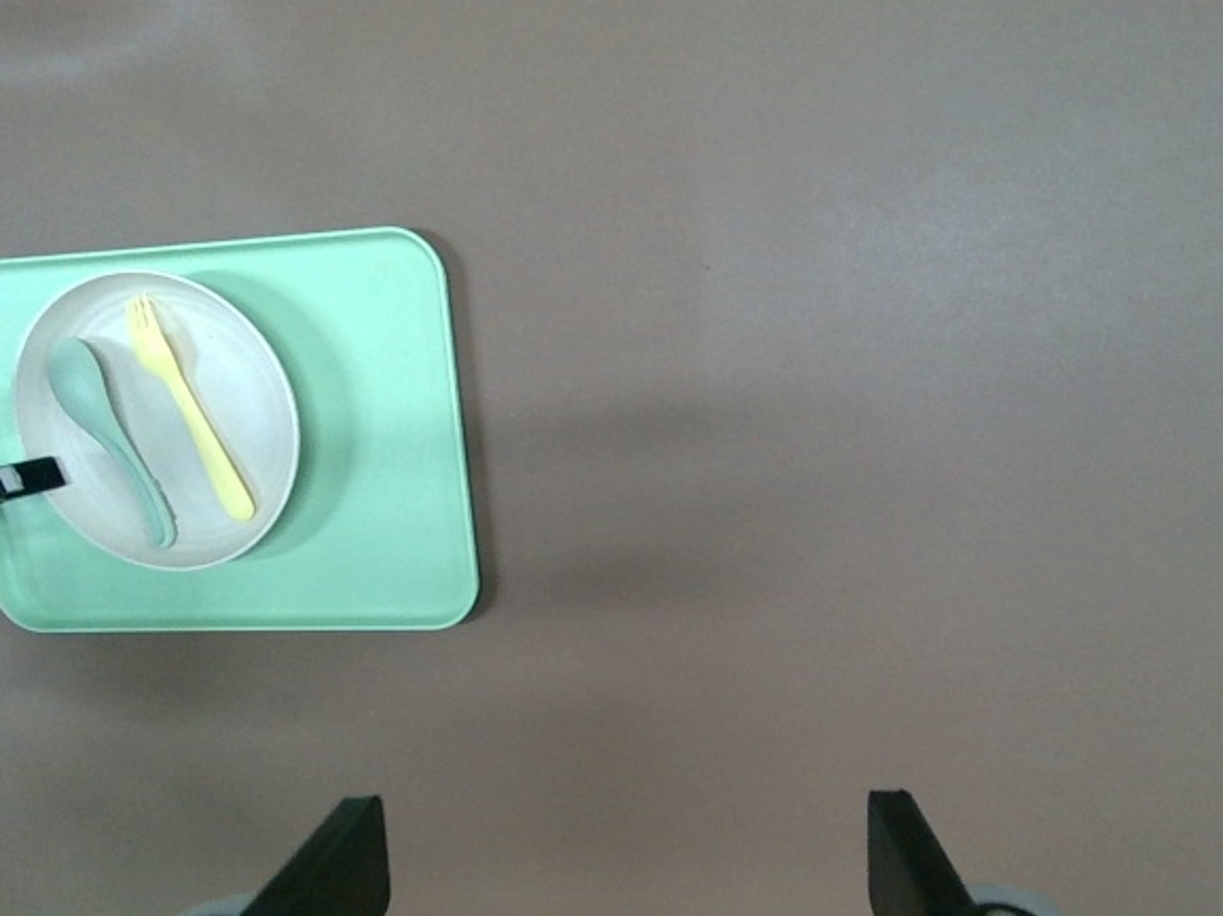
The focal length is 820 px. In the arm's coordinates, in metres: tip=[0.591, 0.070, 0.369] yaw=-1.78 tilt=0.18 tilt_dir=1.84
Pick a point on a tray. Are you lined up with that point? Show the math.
Tray: at (369, 551)
Spot straight below the gripper: (752, 487)
Offset right in the image ≈ -0.263 m
Offset up in the image ≈ -0.048 m
Image right, in the arm's axes = (cos(yaw), sin(yaw)) = (cos(-1.78), sin(-1.78)) = (-0.208, -0.978)
Image up, in the arm's axes = (-sin(yaw), cos(yaw)) = (0.978, -0.208)
Move = offset right × image right + offset up × image up = -0.263 × (-0.208, -0.978) + (-0.048) × (0.978, -0.208) = (0.008, 0.267) m
Goal = tip + move = (0.591, 0.070) + (0.008, 0.267) = (0.599, 0.337) m
Length of the move = √(0.008² + 0.267²) = 0.267 m
Lined up (within 0.02 m)? 0.267 ≥ 0.02, so no
